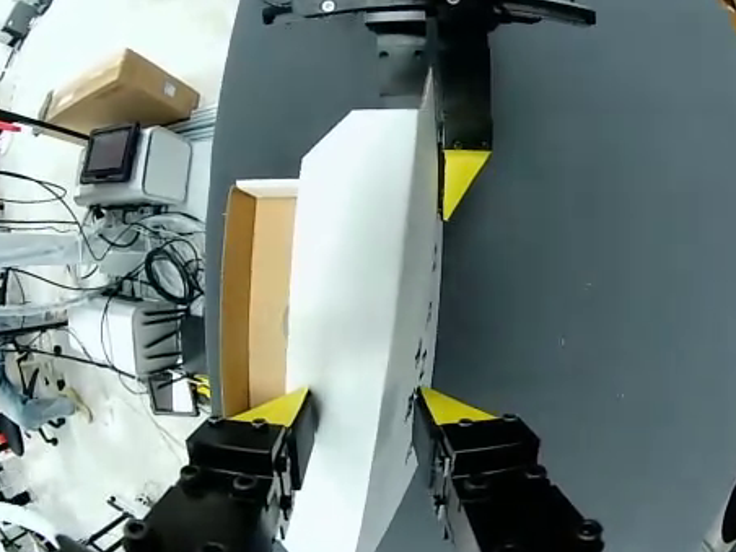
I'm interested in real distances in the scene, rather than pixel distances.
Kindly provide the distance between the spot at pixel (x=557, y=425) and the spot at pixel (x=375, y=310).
24.5 cm or so.
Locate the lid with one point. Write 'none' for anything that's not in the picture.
(x=363, y=253)
